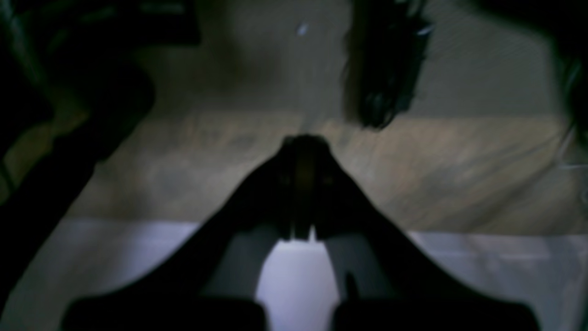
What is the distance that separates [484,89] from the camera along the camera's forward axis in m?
0.499
